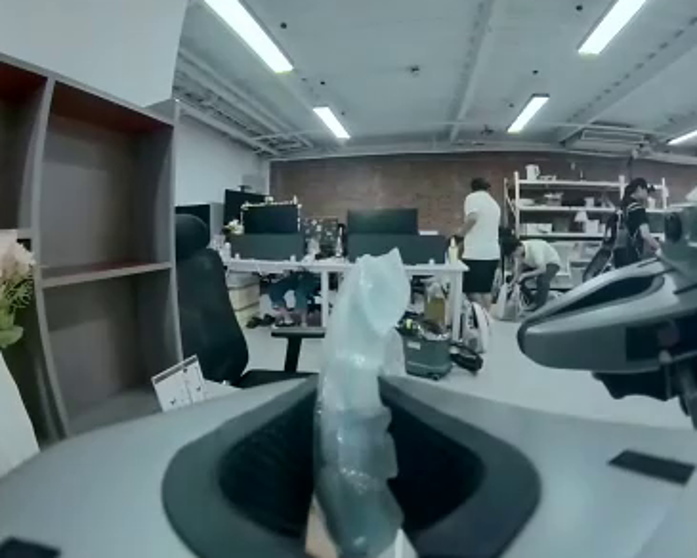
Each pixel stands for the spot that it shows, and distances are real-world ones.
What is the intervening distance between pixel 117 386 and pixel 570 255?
497.5cm

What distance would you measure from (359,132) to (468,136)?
1.932m

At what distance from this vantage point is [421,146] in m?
4.601

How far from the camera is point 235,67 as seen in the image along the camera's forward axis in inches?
100.34

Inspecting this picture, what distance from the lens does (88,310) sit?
0.432 metres

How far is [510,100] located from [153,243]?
4.589 meters

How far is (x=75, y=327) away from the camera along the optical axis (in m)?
0.405

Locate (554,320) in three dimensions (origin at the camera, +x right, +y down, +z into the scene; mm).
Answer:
(123, 28, 155)

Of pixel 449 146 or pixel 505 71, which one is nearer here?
pixel 505 71

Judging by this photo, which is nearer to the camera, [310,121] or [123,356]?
[123,356]

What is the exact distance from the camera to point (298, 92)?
302.5cm

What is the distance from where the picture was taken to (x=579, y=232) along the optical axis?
400.4 cm

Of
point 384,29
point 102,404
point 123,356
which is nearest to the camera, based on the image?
point 102,404

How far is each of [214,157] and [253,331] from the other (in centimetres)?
310.2

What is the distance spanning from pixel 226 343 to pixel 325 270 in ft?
4.830

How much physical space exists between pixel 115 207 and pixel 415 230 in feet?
7.176

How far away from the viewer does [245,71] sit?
8.713 ft

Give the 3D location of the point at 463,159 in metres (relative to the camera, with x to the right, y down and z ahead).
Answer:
(2.050, -2.055, 4.604)

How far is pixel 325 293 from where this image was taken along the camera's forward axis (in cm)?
256.1

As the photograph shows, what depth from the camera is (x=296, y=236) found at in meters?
2.592

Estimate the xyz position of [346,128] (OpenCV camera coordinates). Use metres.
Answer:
(-0.014, -2.334, 4.089)

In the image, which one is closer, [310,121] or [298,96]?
[298,96]

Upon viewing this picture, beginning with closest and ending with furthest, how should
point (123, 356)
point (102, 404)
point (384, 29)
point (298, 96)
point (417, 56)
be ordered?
point (102, 404), point (123, 356), point (384, 29), point (417, 56), point (298, 96)
